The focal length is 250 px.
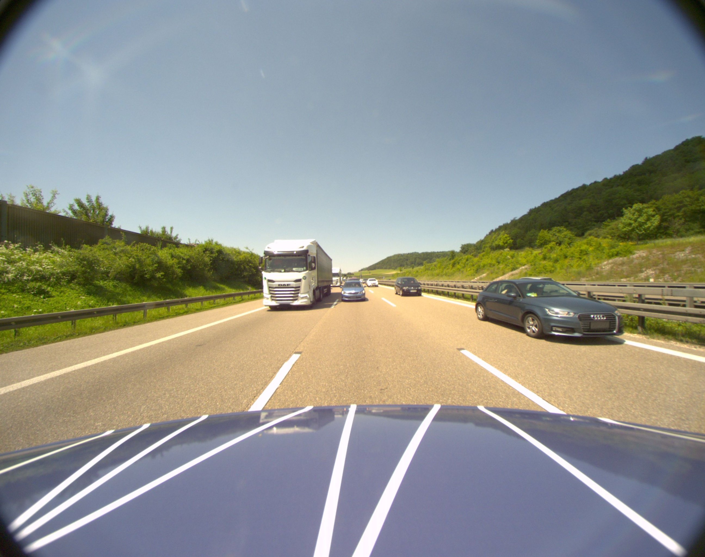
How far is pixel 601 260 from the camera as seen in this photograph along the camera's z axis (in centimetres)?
3493

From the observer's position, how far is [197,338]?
7.46 meters

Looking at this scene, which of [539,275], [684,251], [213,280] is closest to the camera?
[213,280]

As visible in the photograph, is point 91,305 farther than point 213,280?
No

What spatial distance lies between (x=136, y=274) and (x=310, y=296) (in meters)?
10.7

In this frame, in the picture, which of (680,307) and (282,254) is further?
(282,254)

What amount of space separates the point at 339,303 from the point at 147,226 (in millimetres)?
23222

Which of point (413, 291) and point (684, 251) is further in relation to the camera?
point (684, 251)

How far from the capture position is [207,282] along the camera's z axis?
74.0ft

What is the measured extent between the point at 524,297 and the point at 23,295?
1835 centimetres

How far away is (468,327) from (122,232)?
76.6 ft

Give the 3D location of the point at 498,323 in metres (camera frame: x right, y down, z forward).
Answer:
(4.31, 1.25, 7.37)

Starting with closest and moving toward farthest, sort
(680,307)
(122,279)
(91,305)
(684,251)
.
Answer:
(680,307) → (91,305) → (122,279) → (684,251)

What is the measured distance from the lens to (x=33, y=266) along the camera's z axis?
10630 mm

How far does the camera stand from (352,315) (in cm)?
1134

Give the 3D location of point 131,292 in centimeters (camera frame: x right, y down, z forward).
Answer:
(-1262, 64, 1403)

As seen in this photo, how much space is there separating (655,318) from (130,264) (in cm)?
2146

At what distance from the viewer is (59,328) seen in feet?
25.0

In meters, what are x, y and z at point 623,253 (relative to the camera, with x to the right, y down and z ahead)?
(36.24, -3.74, 33.29)

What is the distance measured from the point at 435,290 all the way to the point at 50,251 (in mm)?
25037

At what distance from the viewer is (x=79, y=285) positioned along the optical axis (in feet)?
37.5

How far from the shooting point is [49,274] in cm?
1098

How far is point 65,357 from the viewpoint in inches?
232
